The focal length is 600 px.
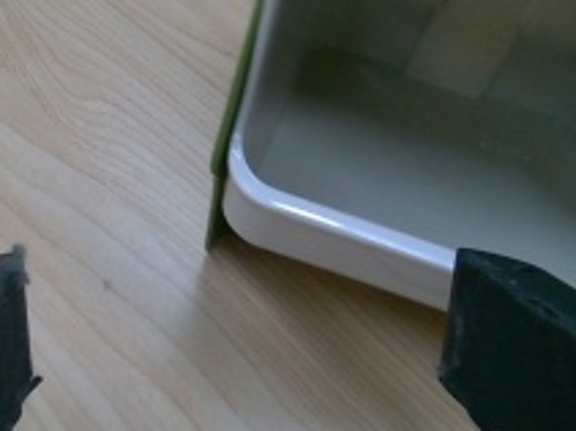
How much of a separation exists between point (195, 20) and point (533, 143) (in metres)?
0.17

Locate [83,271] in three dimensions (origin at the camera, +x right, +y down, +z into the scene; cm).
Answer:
(-7.2, 2.0, 20.0)

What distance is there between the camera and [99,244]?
0.685 ft

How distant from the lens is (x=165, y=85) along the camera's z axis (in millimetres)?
269

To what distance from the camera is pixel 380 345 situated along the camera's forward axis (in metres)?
0.21

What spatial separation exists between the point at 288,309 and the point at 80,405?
0.08 meters

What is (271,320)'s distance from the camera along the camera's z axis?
0.21m

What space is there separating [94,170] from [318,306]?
0.10 metres

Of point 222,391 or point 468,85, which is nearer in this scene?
point 222,391

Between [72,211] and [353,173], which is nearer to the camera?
[72,211]

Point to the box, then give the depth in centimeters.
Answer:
(484, 145), 27.8 centimeters

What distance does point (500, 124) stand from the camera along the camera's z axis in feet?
0.95

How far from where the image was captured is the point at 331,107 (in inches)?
10.74

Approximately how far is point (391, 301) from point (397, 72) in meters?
0.12

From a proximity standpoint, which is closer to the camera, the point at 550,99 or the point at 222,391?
the point at 222,391

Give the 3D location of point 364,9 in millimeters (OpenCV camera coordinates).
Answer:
(32, -92, 278)

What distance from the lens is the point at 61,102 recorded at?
0.25m

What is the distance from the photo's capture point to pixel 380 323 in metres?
0.22
